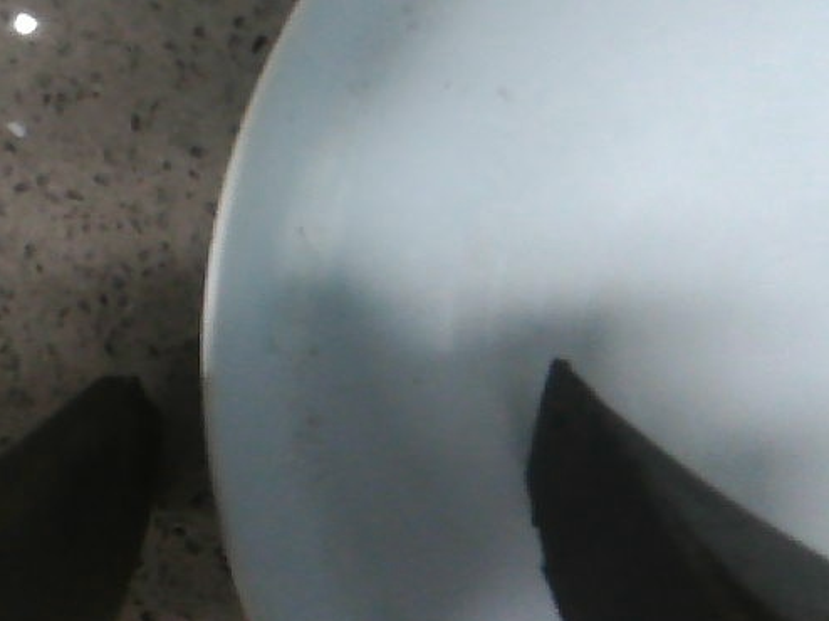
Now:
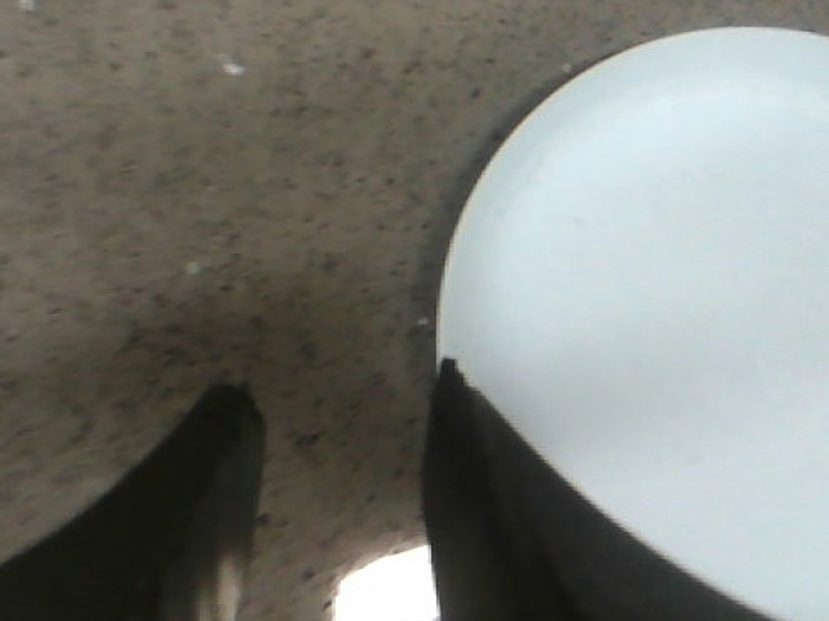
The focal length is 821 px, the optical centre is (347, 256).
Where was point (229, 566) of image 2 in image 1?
on the gripper
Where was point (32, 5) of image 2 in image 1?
out of view
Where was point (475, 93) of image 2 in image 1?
out of view
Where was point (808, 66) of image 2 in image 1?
out of view
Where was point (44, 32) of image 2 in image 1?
out of view
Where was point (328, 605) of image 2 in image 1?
out of view
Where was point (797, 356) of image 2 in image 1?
out of view
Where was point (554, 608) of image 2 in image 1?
on the gripper
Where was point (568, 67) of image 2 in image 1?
out of view
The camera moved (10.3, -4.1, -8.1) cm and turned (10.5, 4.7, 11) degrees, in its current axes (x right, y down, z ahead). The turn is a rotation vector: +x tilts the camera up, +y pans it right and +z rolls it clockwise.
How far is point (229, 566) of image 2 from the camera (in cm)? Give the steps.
In image 1: it moves with the camera, so can't triangulate
Depth ≈ 10.1 cm
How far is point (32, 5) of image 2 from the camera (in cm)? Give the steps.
In image 1: out of view, so can't triangulate
Depth ≈ 23.1 cm
